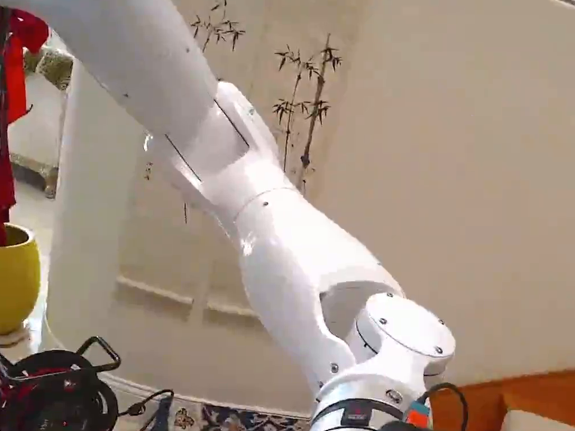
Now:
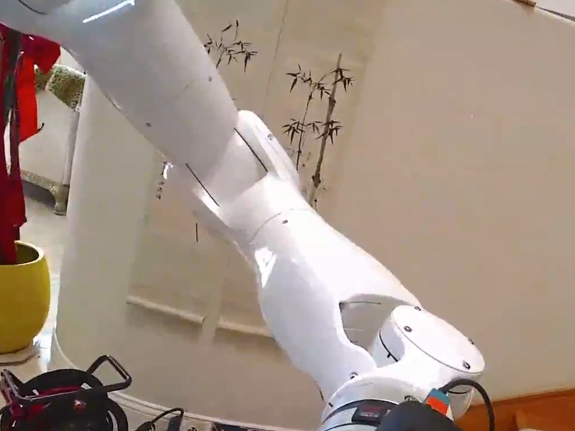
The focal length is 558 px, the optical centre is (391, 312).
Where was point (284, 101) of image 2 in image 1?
[273, 81]
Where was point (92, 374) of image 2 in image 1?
[82, 355]
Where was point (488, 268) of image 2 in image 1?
[478, 250]
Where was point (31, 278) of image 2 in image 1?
[21, 260]
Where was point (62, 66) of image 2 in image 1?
[51, 48]
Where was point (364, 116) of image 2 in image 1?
[352, 96]
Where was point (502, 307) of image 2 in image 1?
[491, 289]
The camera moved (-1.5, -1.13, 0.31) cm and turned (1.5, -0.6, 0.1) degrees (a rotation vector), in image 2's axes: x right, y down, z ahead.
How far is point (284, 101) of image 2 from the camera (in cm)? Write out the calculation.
Same point in image 1: (273, 81)
Lens distortion: small
Without the rotation = (273, 81) rotated by (-1.5, 0.6, -0.1) degrees = (280, 99)
Parallax in x = 280 - 284 = -4 px, too small to triangulate
Depth by eye ≈ 143.5 cm
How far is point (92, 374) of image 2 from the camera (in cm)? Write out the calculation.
Same point in image 1: (82, 355)
Lens distortion: too large to triangulate
Depth by eye ≈ 148.7 cm
